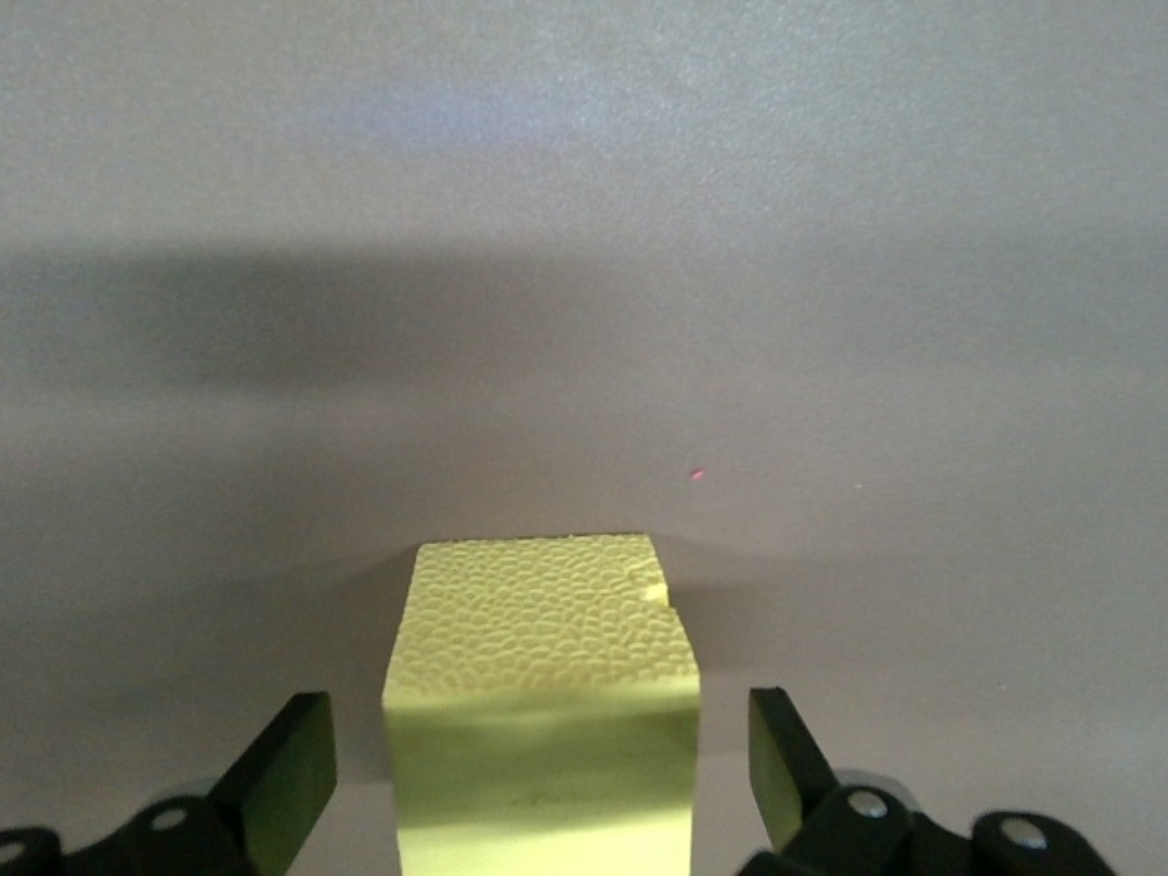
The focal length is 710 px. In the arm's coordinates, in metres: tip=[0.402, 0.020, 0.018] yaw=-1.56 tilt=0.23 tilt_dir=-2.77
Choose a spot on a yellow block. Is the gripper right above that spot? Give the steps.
Yellow block: at (541, 698)
Where the gripper would land: (541, 698)
Gap right in the picture: about -0.001 m
Gap up in the picture: about 0.028 m
Picture right, in the arm's axes = (cos(yaw), sin(yaw)) = (cos(-1.56), sin(-1.56)) = (0.011, -1.000)
Picture up, in the arm's axes = (-sin(yaw), cos(yaw)) = (1.000, 0.011)
Move = gap right * picture right + gap up * picture up = -0.001 * (0.011, -1.000) + 0.028 * (1.000, 0.011) = (0.028, 0.001) m
Target = tip + move = (0.402, 0.020) + (0.028, 0.001) = (0.430, 0.021) m
Distance to move = sqrt(0.028^2 + 0.001^2) = 0.028 m
Lined up (within 0.02 m)? 0.028 >= 0.02, so no
